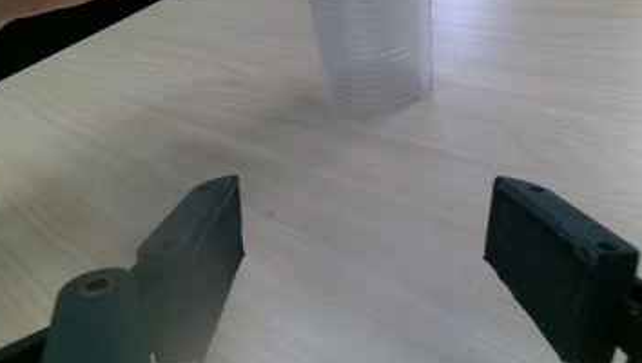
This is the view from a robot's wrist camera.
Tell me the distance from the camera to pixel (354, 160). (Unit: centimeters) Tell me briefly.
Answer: About 21.4 cm.
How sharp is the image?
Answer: Somewhat soft and hazy.
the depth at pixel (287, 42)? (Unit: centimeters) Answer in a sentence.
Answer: The camera is 34.4 cm from pixel (287, 42).
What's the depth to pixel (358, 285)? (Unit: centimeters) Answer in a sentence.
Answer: Pixel (358, 285) sits about 15.8 cm away.
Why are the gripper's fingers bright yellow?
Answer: The gripper's fingers aren't yellow; they are black or very dark.
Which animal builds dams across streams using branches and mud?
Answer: Beavers build dams across streams using branches and mud.
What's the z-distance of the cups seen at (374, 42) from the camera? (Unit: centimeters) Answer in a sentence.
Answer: It's roughly 20.9 cm from the lens.
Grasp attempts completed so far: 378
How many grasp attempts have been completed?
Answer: 378 grasp attempts have been completed so far.
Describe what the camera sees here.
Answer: Two gripper fingers are open above a light wood-grain surface, with a translucent ribbed plastic cup standing near the top edge of the view.
